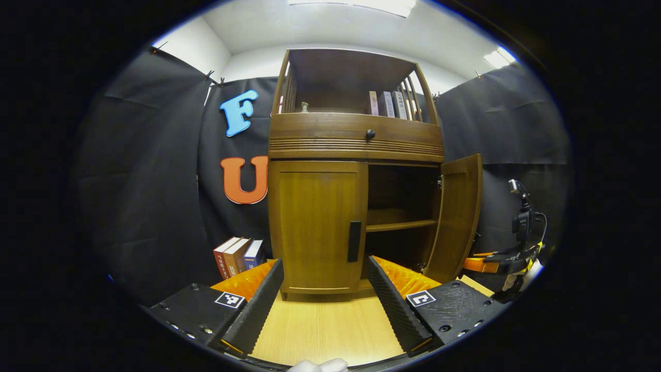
The camera is separated from the point at column 386, row 286 by 9.5 centimeters.
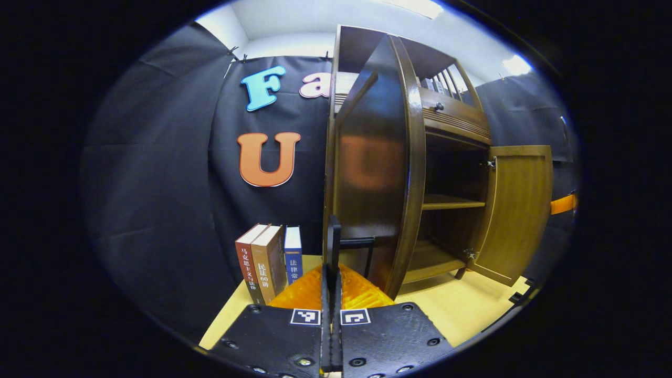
The camera is separated from the point at column 218, row 183 by 68.0 centimeters.
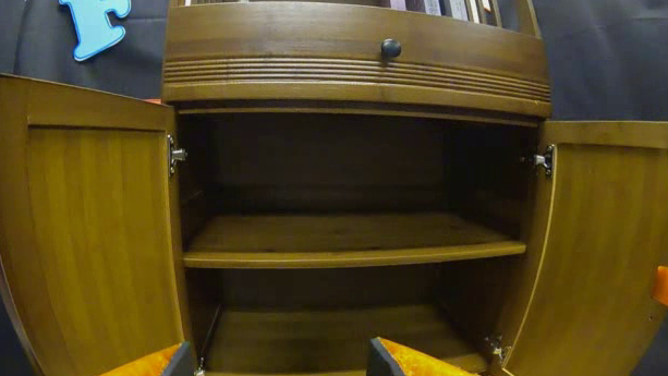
The camera is separated from the point at column 177, row 313 by 39.0 centimeters.
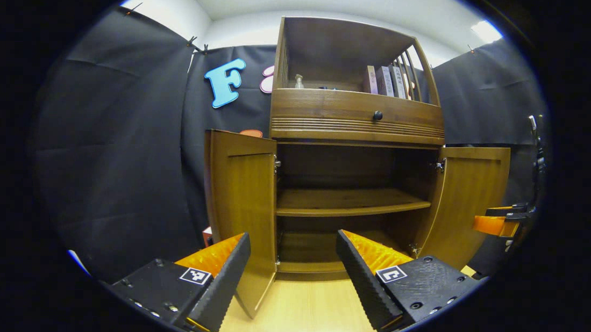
The camera is separated from the point at column 203, row 89 by 79.3 centimeters.
